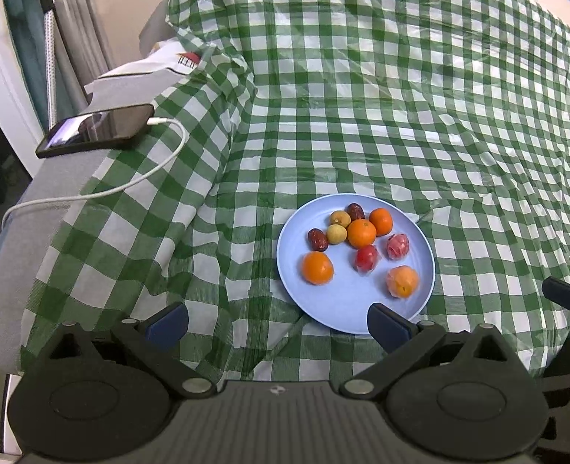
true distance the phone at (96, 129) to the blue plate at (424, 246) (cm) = 44
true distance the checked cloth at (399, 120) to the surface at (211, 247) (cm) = 48
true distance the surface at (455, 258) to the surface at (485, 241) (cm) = 7
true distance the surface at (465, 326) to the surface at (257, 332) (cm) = 26
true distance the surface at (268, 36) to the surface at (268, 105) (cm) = 16
